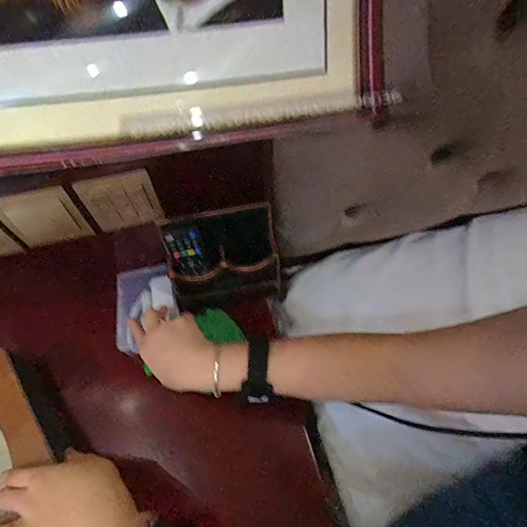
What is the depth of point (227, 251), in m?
0.462
